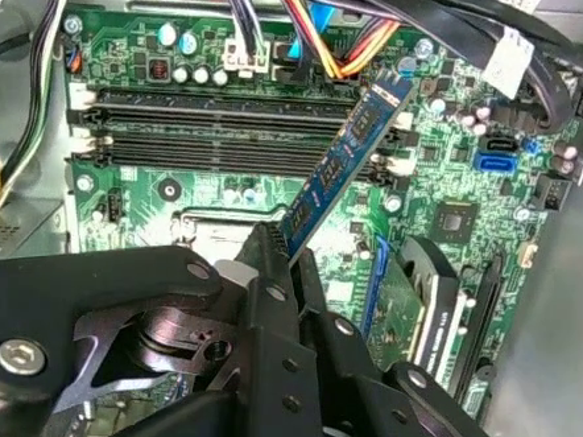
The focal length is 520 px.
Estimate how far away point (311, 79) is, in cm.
24.0
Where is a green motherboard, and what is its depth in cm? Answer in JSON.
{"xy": [174, 167], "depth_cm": 25.8}
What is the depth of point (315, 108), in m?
0.24
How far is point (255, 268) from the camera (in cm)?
14.4
